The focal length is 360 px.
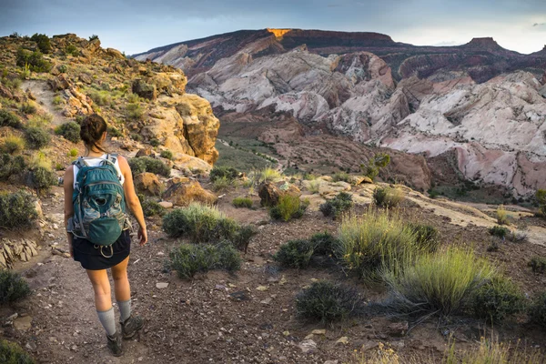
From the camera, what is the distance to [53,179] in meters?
7.81

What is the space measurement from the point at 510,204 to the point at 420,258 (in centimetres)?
3675

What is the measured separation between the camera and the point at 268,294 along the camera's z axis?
14.4 feet

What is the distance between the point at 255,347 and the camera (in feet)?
10.7

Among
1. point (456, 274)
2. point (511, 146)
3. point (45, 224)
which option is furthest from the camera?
point (511, 146)

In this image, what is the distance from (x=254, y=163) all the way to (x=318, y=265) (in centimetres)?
3149

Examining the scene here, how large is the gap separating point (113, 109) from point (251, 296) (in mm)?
14822

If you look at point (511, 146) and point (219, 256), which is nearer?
point (219, 256)

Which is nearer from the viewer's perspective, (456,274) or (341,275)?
(456,274)

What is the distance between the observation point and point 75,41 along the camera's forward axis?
2591 centimetres

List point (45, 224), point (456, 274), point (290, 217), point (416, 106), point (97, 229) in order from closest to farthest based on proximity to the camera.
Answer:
1. point (97, 229)
2. point (456, 274)
3. point (45, 224)
4. point (290, 217)
5. point (416, 106)

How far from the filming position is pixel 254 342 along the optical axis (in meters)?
3.34

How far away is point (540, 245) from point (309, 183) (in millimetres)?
6371

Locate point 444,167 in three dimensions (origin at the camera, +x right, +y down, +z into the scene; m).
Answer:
(21.97, -1.81, 45.59)

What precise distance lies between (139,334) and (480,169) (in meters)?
47.9

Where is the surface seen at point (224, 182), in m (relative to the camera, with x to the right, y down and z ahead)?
(-1.43, 0.01, 10.45)

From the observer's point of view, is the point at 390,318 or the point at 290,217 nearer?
the point at 390,318

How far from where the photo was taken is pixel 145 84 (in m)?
19.7

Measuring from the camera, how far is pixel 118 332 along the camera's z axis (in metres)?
3.23

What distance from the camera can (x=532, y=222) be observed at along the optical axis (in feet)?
34.4

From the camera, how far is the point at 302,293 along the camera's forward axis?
391cm

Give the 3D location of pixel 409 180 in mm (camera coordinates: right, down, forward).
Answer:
(15304, -153, 39781)

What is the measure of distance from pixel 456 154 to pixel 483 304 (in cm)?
4938
